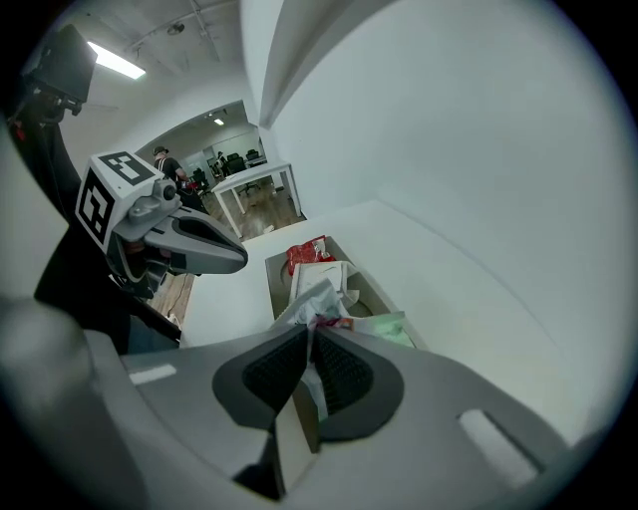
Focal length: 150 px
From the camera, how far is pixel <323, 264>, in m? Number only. 0.182
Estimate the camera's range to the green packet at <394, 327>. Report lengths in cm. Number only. 11.8
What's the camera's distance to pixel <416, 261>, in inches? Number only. 10.4
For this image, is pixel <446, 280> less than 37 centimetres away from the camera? yes
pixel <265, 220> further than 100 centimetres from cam yes
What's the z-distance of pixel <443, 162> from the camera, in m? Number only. 0.229
